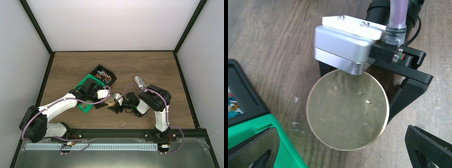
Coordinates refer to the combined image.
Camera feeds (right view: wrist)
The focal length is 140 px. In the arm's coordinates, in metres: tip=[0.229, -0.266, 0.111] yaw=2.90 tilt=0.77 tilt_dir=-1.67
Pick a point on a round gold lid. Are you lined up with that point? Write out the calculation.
Round gold lid: at (347, 110)
Where the gripper would land if lowered straight down: (348, 134)
Gap right in the image ≈ 0.000 m
Gap up in the image ≈ 0.023 m
Image right, in the arm's axes = (cos(yaw), sin(yaw)) = (cos(2.90), sin(2.90)) = (-0.971, 0.239)
Image up, in the arm's axes = (-sin(yaw), cos(yaw)) = (-0.239, -0.971)
Move = gap right × image right + gap up × image up = 0.000 × (-0.971, 0.239) + 0.023 × (-0.239, -0.971) = (-0.005, -0.022) m
Target = tip + move = (0.229, -0.266) + (-0.005, -0.022) = (0.224, -0.288) m
Distance to move = √((-0.005)² + (-0.022)²) = 0.023 m
Lined up (within 0.02 m)? 0.023 ≥ 0.02, so no
